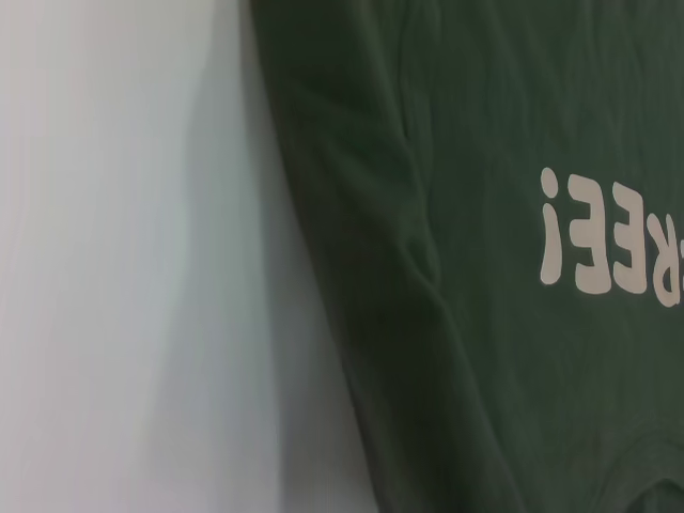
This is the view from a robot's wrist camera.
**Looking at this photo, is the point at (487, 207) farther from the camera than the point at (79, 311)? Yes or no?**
Yes

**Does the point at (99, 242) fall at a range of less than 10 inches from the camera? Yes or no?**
Yes

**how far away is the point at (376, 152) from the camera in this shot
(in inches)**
Looks like 7.4 inches.

